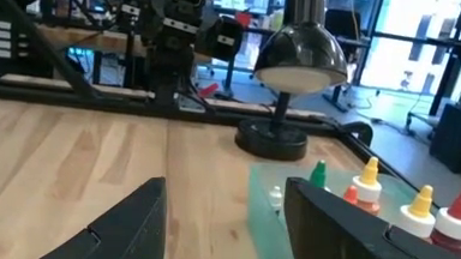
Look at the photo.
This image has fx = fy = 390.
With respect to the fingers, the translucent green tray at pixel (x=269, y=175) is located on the right.
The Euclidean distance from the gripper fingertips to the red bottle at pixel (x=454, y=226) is thirty centimetres.
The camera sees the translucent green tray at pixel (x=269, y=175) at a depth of forty-five centimetres.
